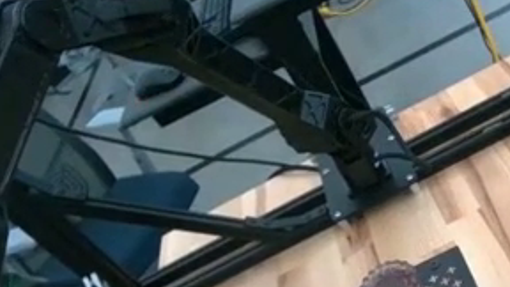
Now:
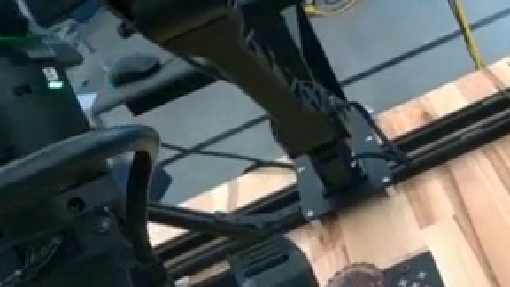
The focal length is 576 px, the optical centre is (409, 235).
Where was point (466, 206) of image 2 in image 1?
[491, 199]
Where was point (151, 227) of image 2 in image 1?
[184, 236]
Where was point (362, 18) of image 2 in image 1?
[377, 16]
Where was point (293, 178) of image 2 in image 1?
[318, 180]
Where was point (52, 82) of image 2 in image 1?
moved
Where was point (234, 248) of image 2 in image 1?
[266, 252]
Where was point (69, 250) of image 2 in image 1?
moved
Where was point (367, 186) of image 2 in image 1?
[391, 185]
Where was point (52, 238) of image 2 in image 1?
moved
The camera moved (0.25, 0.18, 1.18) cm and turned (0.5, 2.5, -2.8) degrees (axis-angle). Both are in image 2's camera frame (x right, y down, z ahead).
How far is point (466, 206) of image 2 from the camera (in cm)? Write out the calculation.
Same point in image 1: (491, 199)
Lens distortion: small
With the camera's turn undone = (491, 199) rotated by (-0.5, -2.5, 2.8) degrees = (467, 208)
Parallax in y = 208 − 206 = 2 px, too small to triangulate
Depth ≈ 69.8 cm
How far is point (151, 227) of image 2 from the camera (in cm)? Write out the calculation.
Same point in image 1: (184, 236)
Lens distortion: small
With the camera's turn undone = (184, 236) rotated by (-0.5, -2.5, 2.8) degrees = (155, 229)
Parallax in x = 155 − 151 = 4 px, too small to triangulate
Depth ≈ 87.8 cm
